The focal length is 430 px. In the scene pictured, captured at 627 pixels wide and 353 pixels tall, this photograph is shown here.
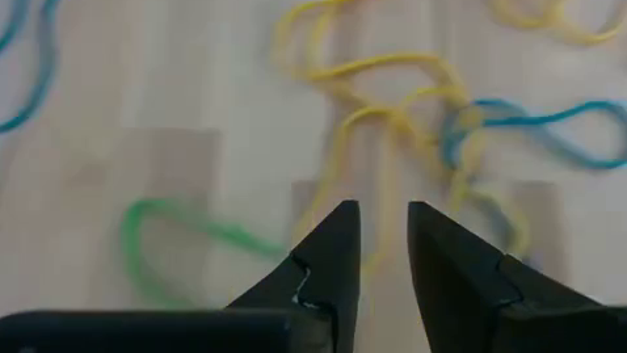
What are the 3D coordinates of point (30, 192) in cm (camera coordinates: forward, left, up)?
(17.8, 11.1, -0.6)

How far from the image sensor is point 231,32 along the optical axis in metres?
0.184

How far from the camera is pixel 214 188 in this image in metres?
0.169

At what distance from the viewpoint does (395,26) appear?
0.175m

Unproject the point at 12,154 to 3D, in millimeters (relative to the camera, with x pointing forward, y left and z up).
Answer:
(183, 121, 9)

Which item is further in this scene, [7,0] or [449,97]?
[7,0]

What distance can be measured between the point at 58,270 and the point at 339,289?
14.4 cm

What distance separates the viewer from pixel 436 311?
85 millimetres

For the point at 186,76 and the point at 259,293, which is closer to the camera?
the point at 259,293

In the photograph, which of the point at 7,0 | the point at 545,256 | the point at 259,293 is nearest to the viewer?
the point at 259,293

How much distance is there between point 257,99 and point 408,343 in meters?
0.108

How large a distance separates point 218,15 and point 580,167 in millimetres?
161

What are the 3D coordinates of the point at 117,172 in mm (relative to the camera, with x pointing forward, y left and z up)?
(176, 77, 2)

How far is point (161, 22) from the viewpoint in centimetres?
18.9

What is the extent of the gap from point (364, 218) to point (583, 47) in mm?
114

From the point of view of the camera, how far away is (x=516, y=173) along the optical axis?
0.155 metres

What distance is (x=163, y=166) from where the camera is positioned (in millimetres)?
174

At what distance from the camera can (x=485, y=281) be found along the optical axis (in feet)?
0.213

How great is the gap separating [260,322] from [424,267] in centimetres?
6.3

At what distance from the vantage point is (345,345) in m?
0.076

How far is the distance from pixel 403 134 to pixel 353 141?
0.064 feet

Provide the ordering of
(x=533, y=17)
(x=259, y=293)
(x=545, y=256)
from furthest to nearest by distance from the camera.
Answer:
(x=533, y=17) → (x=545, y=256) → (x=259, y=293)
